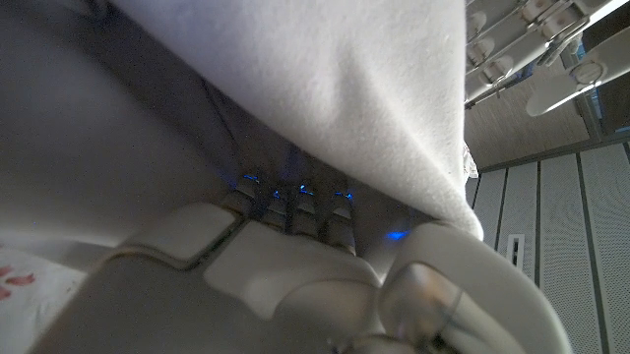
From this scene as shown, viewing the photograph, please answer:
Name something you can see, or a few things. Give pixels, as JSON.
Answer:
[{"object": "cloth", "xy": [325, 80]}]

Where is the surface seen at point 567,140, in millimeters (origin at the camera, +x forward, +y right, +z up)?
(1639, 1862, 309)

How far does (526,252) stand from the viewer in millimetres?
1352

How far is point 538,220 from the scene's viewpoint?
1.433 meters

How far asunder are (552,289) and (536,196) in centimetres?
67.4

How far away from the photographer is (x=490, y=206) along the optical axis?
1.706 metres

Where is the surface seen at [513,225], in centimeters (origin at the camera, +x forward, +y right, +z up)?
(151.1, 134.4, -26.2)

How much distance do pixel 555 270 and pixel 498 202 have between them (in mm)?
593

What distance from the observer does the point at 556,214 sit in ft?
4.585

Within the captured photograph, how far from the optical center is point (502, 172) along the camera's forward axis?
73.64 inches

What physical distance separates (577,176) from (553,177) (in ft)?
0.361

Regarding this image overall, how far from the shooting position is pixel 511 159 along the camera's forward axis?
6.110ft

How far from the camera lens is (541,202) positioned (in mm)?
1505

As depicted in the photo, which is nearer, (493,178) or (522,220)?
(522,220)

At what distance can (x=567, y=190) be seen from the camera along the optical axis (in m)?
1.463

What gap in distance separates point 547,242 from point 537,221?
0.161 metres
